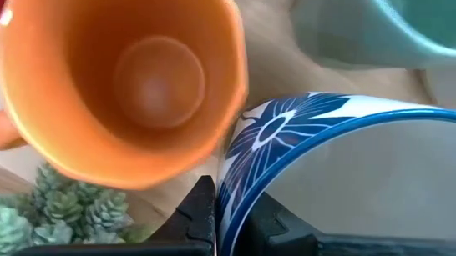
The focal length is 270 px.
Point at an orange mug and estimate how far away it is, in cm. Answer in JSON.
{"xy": [121, 61], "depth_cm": 17.7}
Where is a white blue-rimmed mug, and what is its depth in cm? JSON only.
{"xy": [305, 139], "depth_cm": 6.8}
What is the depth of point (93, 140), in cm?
12.7
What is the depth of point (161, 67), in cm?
18.3
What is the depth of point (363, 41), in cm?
11.4
